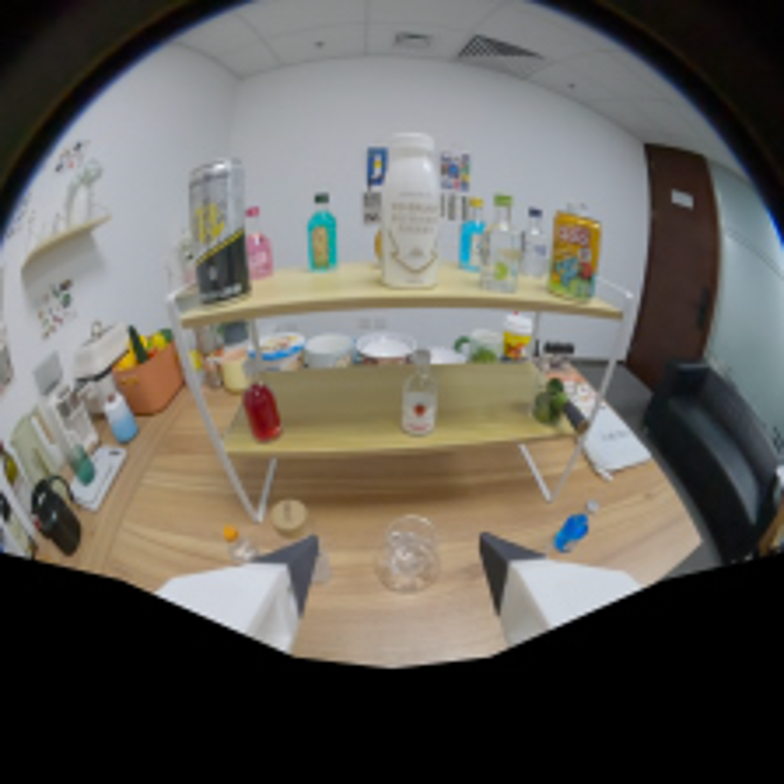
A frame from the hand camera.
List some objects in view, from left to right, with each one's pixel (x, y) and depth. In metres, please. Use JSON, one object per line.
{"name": "black and silver can", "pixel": [215, 190], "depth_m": 0.184}
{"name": "clear glass bottle", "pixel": [239, 551], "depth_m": 0.307}
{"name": "clear glass bottle", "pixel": [260, 250], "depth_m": 0.325}
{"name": "red liquid bottle", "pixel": [260, 407], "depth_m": 0.319}
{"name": "round wooden lid", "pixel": [288, 516], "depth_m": 0.275}
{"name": "clear glass bottle", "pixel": [323, 225], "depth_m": 0.315}
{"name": "two-tier wooden shelf", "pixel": [341, 411], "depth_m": 0.399}
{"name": "clear glass cup", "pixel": [407, 561], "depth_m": 0.306}
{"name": "white bottle", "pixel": [411, 194], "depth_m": 0.213}
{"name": "clear glass bottle", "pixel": [418, 390], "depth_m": 0.326}
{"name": "clear glass bottle", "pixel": [470, 232], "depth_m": 0.329}
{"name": "clear glass bottle", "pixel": [502, 243], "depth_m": 0.241}
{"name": "clear glass bottle", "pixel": [537, 246], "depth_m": 0.331}
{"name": "blue plastic object", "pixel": [575, 526], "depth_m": 0.336}
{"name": "yellow drink can", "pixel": [575, 236], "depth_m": 0.229}

